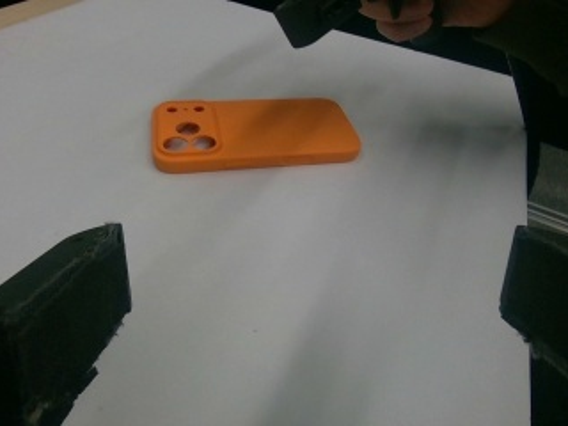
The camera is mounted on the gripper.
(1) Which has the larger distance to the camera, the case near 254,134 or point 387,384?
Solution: The case near 254,134
